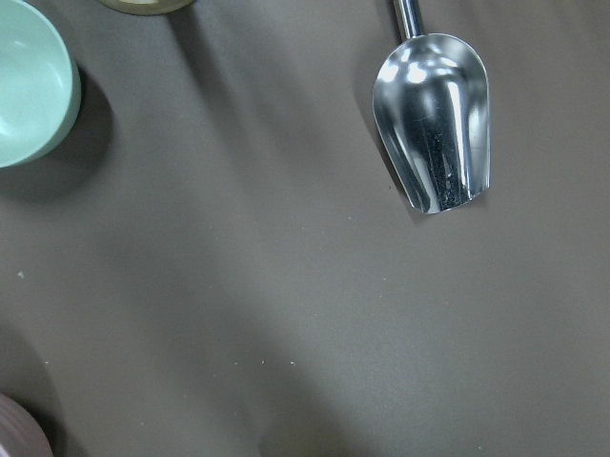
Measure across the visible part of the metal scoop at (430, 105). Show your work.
Actual size ≈ 14.5 cm
Endpoints: (429, 35), (433, 213)
Apparent size = √((433 - 429)² + (213 - 35)²) = 178 px
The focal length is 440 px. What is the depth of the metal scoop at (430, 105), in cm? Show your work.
Distance = focal length × actual size / apparent size = 440 × 14.5 / 178 = 35.8 cm
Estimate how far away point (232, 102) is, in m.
0.391
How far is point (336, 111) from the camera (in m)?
0.393
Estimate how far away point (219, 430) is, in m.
0.401
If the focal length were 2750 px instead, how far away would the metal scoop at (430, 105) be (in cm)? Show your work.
Distance = focal length × actual size / apparent size = 2750 × 14.5 / 178 = 224.0 cm
